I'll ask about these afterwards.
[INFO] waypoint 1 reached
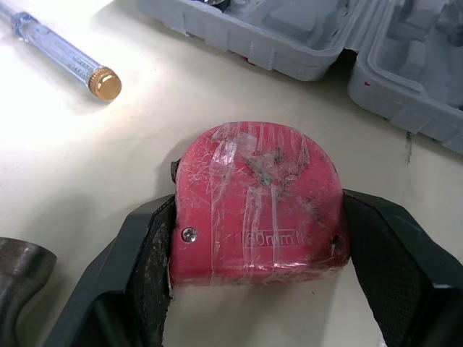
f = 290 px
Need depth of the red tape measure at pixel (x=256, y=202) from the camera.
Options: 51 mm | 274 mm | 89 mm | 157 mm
89 mm

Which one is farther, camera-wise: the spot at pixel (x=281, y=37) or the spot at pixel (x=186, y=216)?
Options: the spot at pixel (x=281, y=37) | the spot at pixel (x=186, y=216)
the spot at pixel (x=281, y=37)

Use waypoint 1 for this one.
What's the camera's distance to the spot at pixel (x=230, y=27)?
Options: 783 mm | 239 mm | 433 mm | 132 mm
132 mm

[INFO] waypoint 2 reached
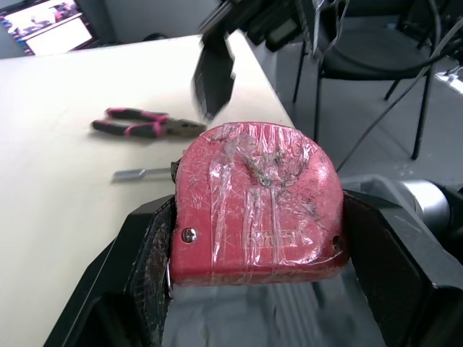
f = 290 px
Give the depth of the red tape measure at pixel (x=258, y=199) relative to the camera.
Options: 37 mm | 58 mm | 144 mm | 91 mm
91 mm

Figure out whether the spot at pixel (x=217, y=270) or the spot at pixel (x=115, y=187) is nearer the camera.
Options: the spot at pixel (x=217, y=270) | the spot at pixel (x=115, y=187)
the spot at pixel (x=217, y=270)

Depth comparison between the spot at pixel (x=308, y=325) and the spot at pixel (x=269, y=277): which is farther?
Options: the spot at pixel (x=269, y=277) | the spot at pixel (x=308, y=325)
the spot at pixel (x=308, y=325)

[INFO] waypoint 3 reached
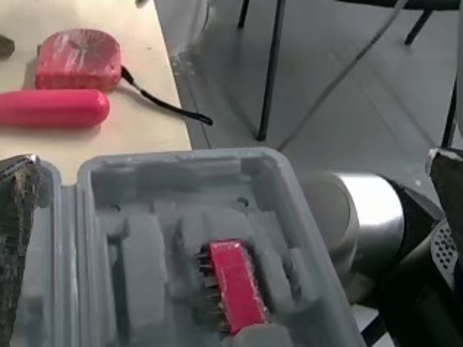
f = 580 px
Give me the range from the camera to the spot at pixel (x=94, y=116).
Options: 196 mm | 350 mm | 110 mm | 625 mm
350 mm

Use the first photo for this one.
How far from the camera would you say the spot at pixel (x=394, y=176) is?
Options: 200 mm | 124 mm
124 mm

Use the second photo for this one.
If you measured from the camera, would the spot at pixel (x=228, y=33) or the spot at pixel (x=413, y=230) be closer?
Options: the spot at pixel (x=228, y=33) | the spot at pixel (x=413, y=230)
the spot at pixel (x=413, y=230)

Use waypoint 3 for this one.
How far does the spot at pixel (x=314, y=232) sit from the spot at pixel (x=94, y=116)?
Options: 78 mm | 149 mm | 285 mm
149 mm

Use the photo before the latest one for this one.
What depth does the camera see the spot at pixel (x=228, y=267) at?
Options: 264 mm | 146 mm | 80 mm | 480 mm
80 mm

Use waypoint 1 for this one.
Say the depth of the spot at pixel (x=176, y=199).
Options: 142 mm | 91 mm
91 mm

